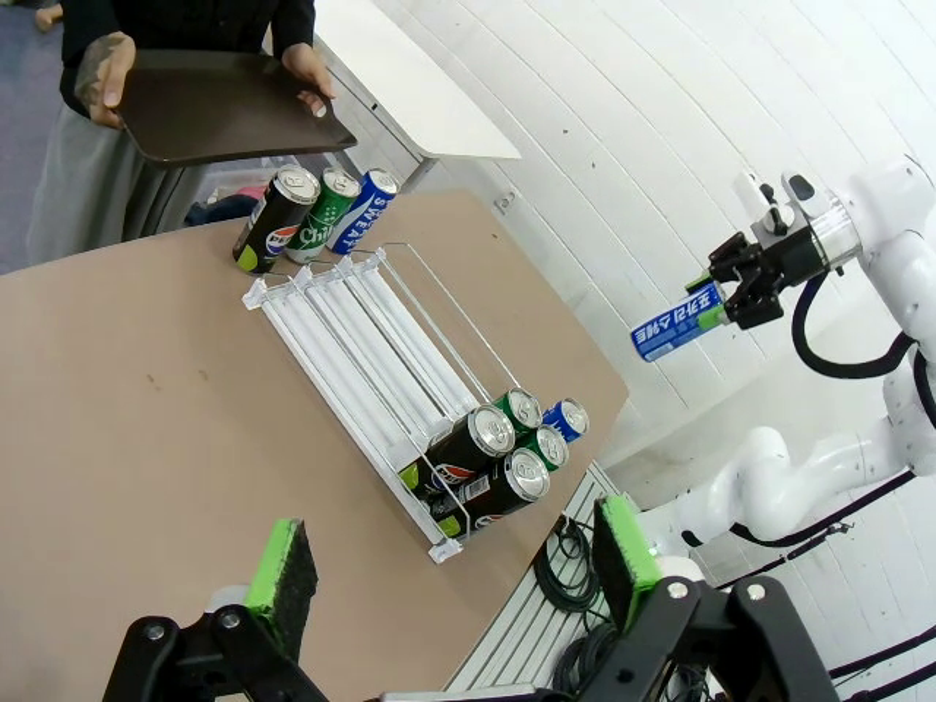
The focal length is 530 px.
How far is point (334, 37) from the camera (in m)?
1.219
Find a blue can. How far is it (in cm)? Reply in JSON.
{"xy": [676, 321], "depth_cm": 61.6}
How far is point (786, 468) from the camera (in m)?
0.802
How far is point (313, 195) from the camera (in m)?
0.554
